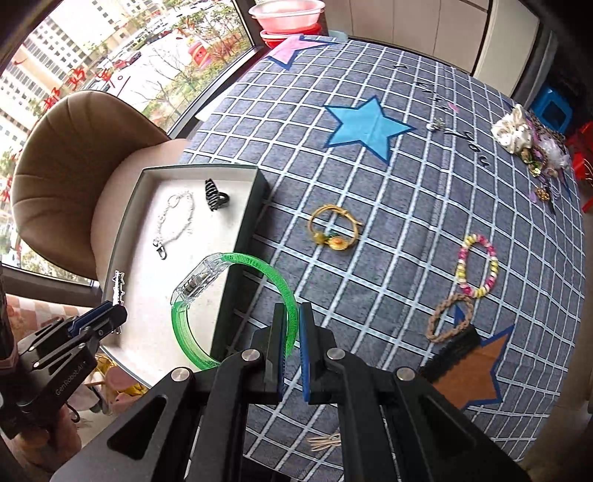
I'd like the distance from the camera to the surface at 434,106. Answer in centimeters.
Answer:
25.3
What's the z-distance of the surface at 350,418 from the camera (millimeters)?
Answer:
46
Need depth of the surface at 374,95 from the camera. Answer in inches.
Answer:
10.9
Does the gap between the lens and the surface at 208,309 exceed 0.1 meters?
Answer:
Yes
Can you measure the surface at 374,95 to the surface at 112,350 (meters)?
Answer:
0.568
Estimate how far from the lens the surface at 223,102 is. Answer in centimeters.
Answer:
33.3
